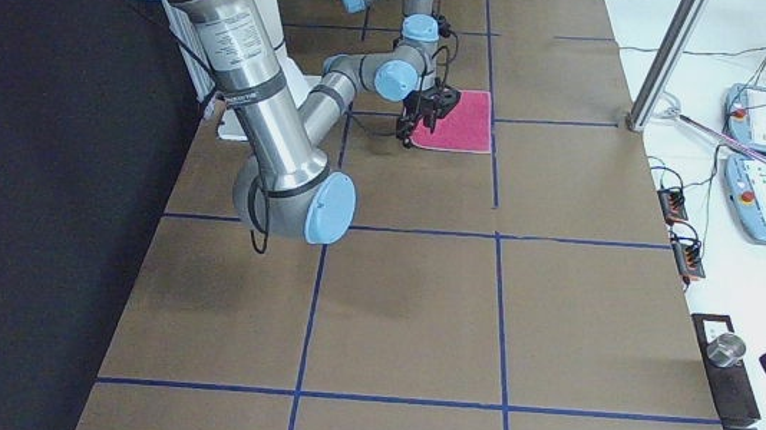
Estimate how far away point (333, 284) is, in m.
1.159
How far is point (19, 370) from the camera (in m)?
0.960
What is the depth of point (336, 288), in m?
1.153
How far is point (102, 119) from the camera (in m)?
1.133
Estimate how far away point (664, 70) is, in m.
1.269
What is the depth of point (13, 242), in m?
0.901
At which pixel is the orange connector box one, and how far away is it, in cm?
(673, 202), 137.2 cm
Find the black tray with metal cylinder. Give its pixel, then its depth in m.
(732, 386), 1.066 m
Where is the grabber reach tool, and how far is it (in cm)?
(666, 106), 163.1 cm
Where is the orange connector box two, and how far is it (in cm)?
(686, 250), 129.3 cm
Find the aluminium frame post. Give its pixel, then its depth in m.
(663, 66), 1.265 m
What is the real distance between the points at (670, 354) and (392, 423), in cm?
57.9
